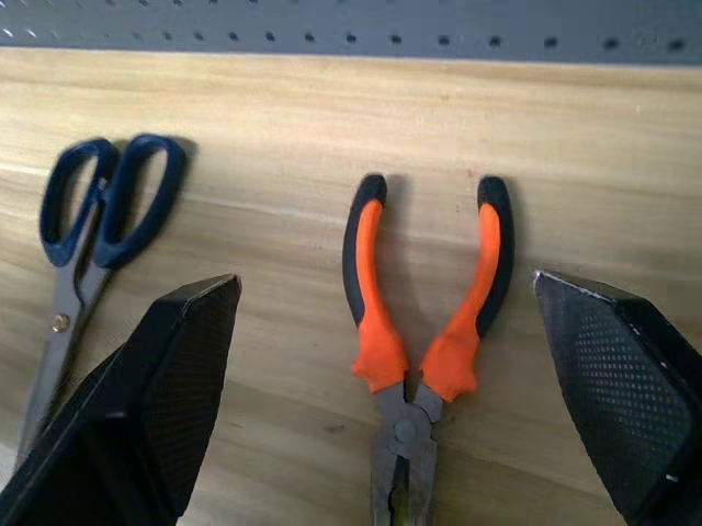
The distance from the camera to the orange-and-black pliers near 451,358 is 149 millimeters.
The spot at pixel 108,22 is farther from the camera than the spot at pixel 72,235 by 43 millimeters.
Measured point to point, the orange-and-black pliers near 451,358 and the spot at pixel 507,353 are 26 millimeters apart.
